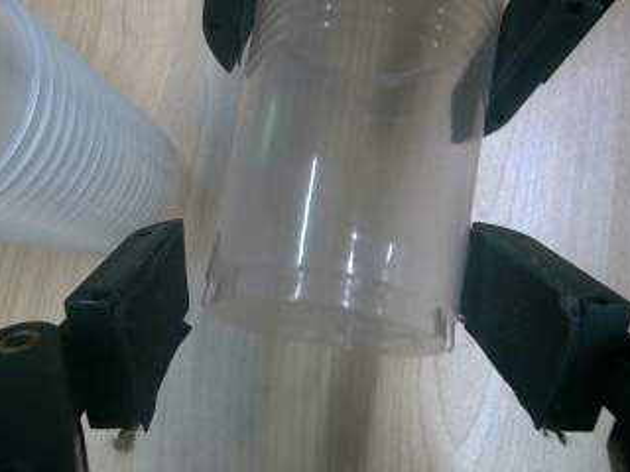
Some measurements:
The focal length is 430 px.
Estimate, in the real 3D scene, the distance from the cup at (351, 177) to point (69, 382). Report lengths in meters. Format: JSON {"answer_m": 0.062}
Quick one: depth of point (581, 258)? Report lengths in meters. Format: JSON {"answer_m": 0.172}
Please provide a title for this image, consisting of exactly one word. Cups
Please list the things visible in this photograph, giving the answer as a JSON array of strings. ["clear plastic cup", "stack of translucent plastic cups", "black gripper fingers", "light wood-grain surface"]
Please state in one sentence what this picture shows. A clear plastic cup is positioned between black gripper fingers above a light wood-grain surface, with a stack of translucent plastic cups on the left.
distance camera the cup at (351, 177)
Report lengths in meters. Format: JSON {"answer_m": 0.089}
